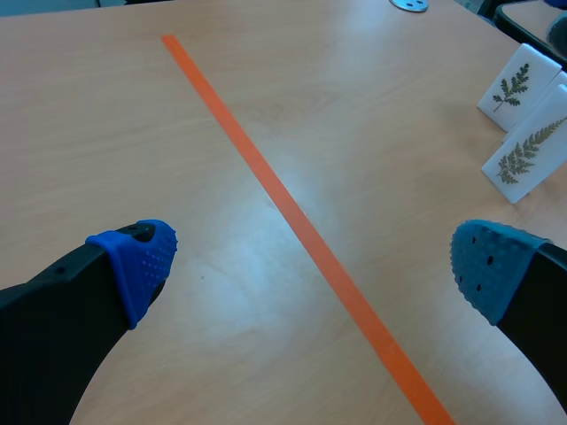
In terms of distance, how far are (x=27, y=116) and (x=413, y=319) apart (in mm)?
405

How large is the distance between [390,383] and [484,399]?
7.2 cm

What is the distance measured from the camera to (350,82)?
0.439 m

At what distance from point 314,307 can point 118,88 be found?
314 millimetres

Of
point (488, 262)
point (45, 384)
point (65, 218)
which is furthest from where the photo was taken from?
point (65, 218)

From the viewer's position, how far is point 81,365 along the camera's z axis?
7.5cm

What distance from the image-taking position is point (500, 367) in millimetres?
268

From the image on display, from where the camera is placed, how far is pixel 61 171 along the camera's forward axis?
12.19 inches

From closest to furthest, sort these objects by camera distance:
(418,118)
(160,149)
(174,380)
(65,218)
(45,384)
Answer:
(45,384) < (174,380) < (65,218) < (160,149) < (418,118)

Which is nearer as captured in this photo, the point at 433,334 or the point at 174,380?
the point at 174,380

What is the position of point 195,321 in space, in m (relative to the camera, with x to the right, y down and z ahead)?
(-0.067, 0.075, 0.256)

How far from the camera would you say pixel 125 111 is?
0.360 meters

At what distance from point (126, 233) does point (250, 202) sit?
9.08 inches

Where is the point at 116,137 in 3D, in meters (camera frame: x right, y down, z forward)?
(-0.167, -0.080, 0.339)

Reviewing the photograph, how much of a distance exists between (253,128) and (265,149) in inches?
1.20

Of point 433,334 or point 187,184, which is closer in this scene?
point 433,334

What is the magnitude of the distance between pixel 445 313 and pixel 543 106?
0.214 meters

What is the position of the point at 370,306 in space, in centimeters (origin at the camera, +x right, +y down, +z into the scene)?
(6.8, 7.1, 28.2)

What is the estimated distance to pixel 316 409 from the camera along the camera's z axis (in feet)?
0.773

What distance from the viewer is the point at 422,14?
577 millimetres

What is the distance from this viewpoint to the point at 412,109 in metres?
0.427

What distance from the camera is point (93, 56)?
401mm

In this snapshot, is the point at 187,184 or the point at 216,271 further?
the point at 187,184
